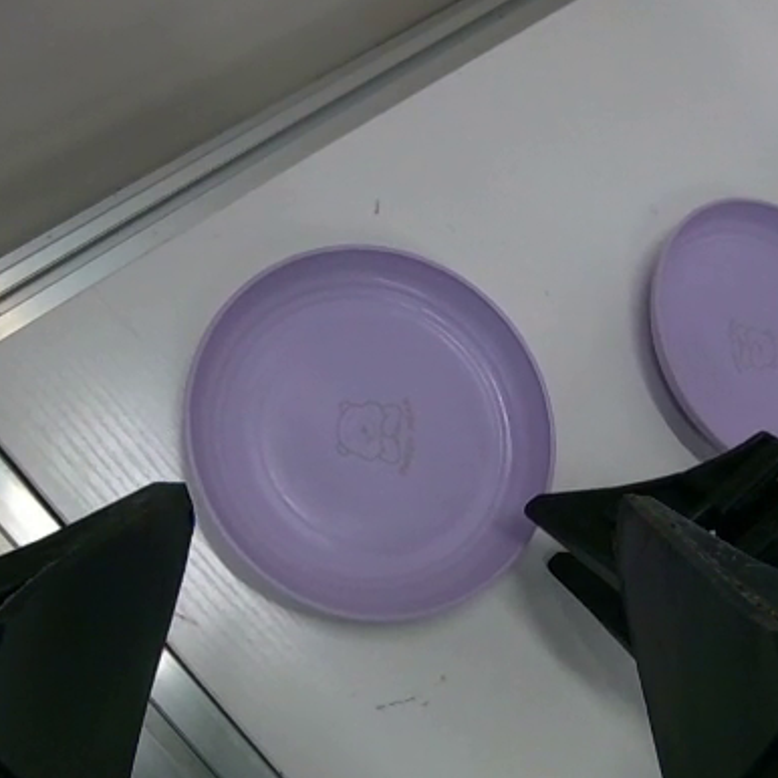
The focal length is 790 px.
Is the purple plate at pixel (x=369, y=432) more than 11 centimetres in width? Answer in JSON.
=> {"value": true}
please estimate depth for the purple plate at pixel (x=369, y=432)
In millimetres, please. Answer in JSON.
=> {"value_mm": 429}
